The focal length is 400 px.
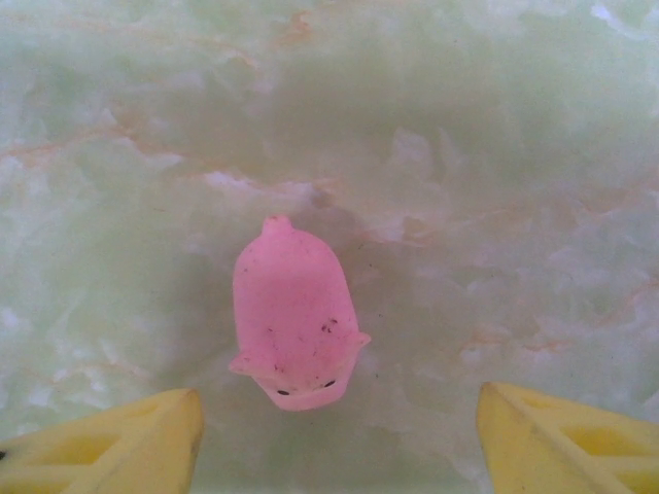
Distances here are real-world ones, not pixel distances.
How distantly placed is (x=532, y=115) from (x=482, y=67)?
0.024 meters

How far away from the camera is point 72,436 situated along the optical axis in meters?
0.069

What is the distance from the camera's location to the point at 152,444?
2.90 inches

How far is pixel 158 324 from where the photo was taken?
0.118m

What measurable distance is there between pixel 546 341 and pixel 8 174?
0.173m

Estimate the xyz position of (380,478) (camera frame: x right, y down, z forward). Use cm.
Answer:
(1.4, 6.6, 11.4)

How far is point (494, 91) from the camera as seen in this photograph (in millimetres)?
134

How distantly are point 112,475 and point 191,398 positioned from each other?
0.032 m

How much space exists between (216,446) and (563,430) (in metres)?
0.089

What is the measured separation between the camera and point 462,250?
0.125 meters

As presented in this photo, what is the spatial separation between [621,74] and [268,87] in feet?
0.398

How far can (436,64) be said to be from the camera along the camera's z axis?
0.441 ft

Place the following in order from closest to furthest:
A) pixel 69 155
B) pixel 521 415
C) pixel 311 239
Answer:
1. pixel 521 415
2. pixel 311 239
3. pixel 69 155

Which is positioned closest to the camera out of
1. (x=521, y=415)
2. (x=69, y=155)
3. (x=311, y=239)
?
(x=521, y=415)

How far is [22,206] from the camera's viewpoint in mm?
121

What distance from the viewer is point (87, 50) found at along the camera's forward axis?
0.130m

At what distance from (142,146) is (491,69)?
0.387ft

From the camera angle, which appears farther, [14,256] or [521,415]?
[14,256]

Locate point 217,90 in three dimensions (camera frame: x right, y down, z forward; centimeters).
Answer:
(-3.7, -5.1, 13.0)

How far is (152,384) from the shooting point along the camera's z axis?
115 mm

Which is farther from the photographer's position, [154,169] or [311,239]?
[154,169]

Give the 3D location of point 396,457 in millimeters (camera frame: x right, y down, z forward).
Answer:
(19, 61, 115)

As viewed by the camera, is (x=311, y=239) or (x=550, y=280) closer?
(x=311, y=239)
